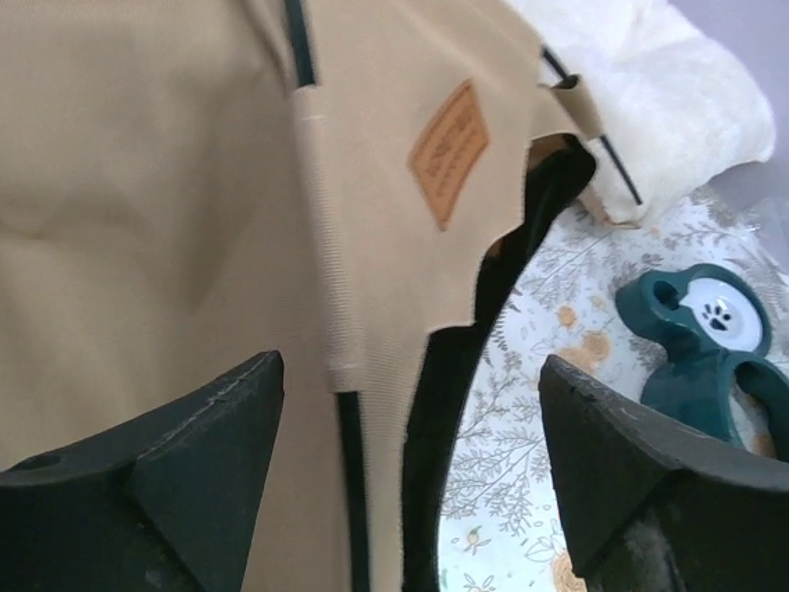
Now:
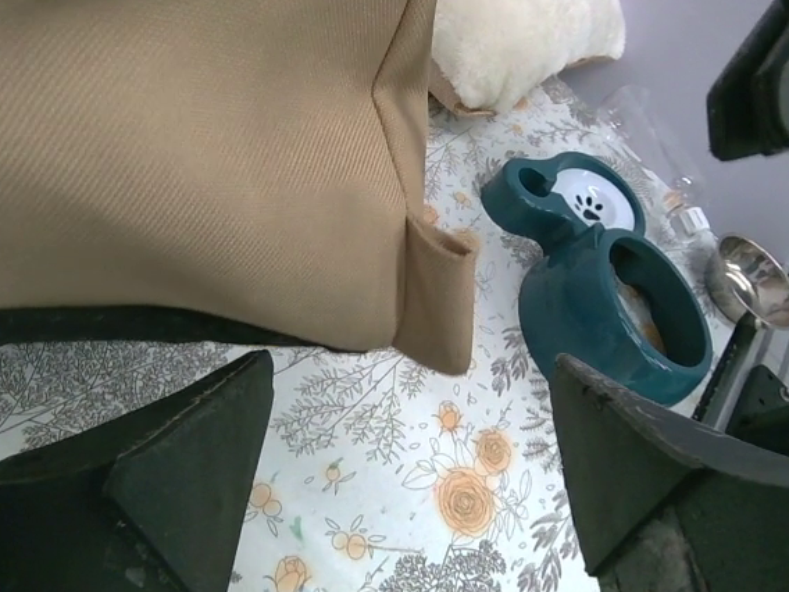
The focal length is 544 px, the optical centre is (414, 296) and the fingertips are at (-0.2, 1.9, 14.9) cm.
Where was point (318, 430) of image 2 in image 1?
[464, 500]
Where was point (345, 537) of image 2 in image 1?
[478, 591]
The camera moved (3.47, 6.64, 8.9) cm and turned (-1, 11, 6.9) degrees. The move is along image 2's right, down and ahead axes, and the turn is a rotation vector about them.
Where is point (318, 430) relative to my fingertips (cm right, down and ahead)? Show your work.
In image 1: (464, 500)
Lens distortion: small
Corrected for the turn = (464, 500) rotated by (1, -11, -6.9) degrees = (383, 487)
Parallax in x = 383 − 318 = 65 px
Pixels from centre = 383 − 414 = -31 px
Depth = (focal length × move right − pixels from centre × move ahead) ÷ parallax = (544 × 3.47 − (-31) × 8.9) ÷ 65 = (1887.68 − (-275.9)) ÷ 65 = 2163.58 ÷ 65 = 33.3 cm
Right of the camera = (x − centre x) × depth ÷ focal length = (318 − 414) × 33.3 ÷ 544 = -5.9 cm
Down from the camera = (y − centre y) × depth ÷ focal length = (430 − 296) × 33.3 ÷ 544 = 8.2 cm
From the fingertips = (right, down, depth) − fingertips = (-5.9, 8.2, 33.3) − (-0.2, 1.9, 14.9) = (-5.7, 6.3, 18.4) cm
Between the fingers? no
